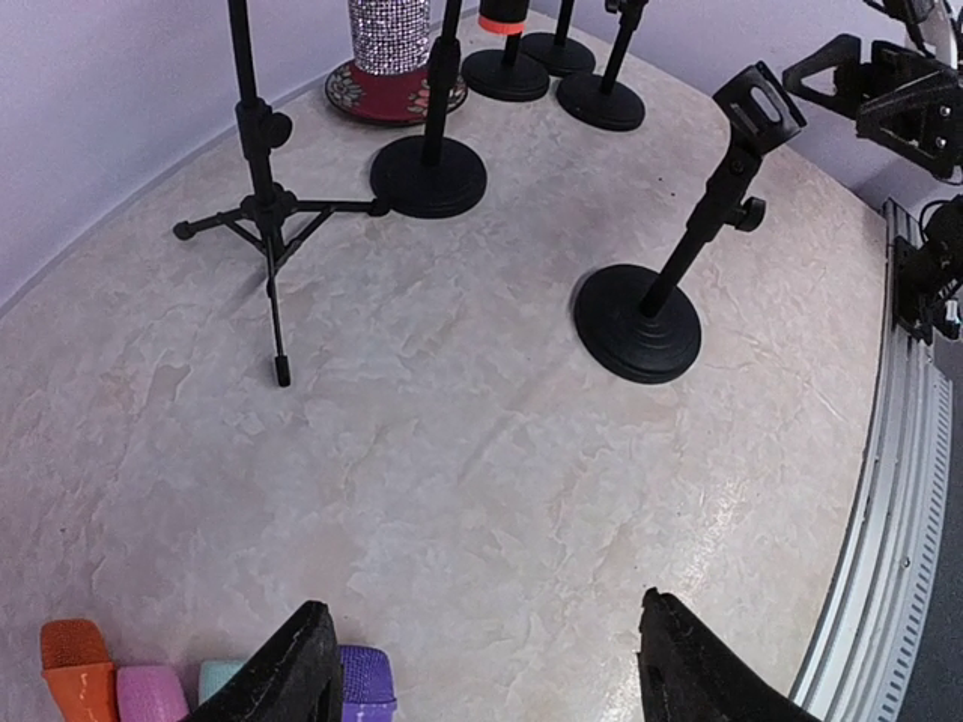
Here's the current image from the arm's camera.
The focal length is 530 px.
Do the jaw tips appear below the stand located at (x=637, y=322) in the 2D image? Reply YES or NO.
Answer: YES
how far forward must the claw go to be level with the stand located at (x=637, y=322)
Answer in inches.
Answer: 12.7 inches
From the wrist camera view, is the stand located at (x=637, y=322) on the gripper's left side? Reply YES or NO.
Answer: NO
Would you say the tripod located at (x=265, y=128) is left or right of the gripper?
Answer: left
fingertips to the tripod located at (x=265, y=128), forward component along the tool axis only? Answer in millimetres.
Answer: 246 millimetres
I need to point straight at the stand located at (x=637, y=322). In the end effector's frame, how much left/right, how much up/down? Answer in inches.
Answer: right: 4.9 inches; down: 2.6 inches
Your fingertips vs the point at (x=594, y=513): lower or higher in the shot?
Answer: lower
